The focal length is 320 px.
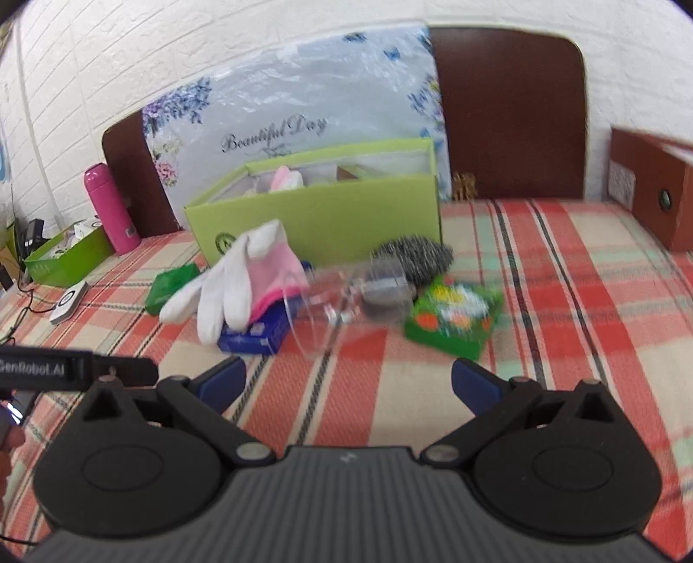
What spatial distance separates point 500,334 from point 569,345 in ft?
0.19

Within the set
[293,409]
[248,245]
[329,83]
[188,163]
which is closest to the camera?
[293,409]

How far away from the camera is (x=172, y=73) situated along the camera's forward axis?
40.5 cm

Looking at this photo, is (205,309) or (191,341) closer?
(205,309)

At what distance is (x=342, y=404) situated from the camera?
201mm

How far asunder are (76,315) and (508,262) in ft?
1.93

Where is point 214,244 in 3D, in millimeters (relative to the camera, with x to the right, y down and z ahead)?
(-156, -42, 355)

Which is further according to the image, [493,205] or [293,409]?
[493,205]

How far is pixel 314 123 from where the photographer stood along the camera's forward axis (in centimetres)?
40.4

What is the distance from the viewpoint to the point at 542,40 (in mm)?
267

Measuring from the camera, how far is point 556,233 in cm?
30.1

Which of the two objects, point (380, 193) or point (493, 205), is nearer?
point (380, 193)

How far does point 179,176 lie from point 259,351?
0.41m

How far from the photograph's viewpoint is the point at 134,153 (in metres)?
0.48

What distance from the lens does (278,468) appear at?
5.1 cm

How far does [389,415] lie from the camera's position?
0.617 feet

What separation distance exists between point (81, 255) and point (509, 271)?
0.72m

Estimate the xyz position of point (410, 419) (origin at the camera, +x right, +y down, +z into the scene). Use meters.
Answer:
(0.039, 0.086, 0.182)

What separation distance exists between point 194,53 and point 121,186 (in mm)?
326

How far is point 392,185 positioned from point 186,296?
0.20 meters

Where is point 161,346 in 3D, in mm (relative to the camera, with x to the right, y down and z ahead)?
(-188, 67, 282)

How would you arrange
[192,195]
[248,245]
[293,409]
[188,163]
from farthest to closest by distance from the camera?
[192,195]
[188,163]
[248,245]
[293,409]

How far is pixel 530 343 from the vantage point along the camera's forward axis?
0.677 feet
